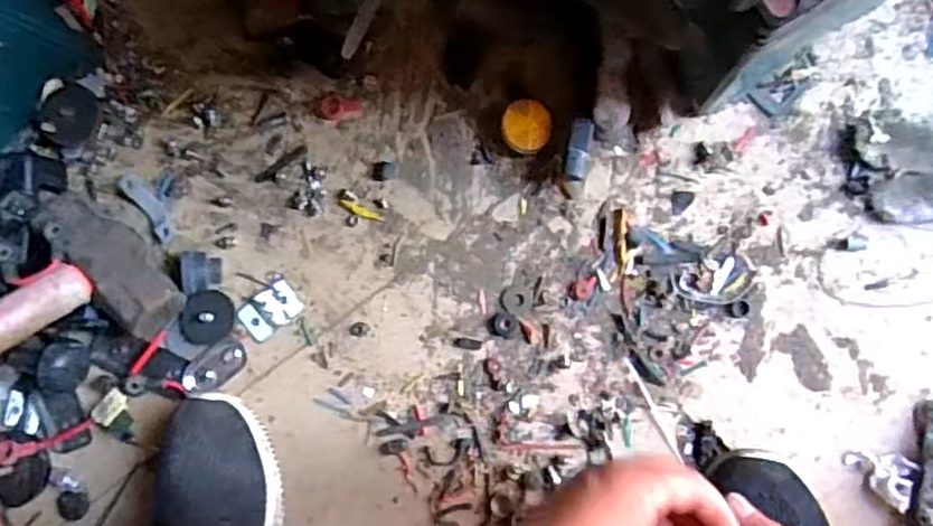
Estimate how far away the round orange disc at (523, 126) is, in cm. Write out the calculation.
Edge pixels: (526, 98), (526, 155)
Physical size: about 3.9 cm
Apparent size = 155 - 98 = 57 px
Focal length: about 710 px
Distance from the camera = focal length * physical size / apparent size = 710 * 3.9 / 57 = 48.6 cm
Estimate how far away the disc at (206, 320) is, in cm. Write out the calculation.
Edge pixels: (177, 318), (235, 318)
Physical size: about 4.2 cm
Apparent size = 235 - 177 = 58 px
Distance from the camera = focal length * physical size / apparent size = 710 * 4.2 / 58 = 51.4 cm
